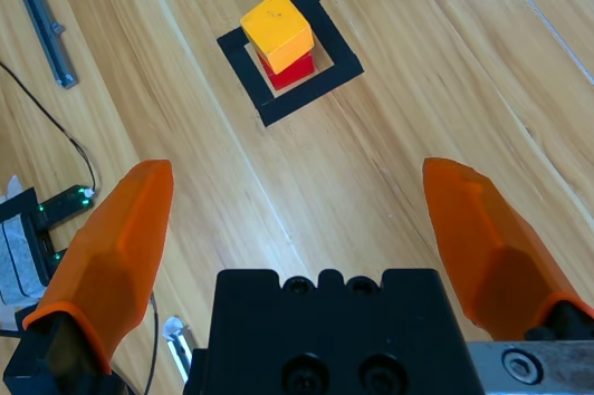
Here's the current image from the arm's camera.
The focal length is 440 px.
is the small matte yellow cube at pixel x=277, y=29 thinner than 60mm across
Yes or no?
Yes.
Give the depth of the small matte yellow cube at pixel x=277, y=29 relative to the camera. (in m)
I'd estimate 0.326m.
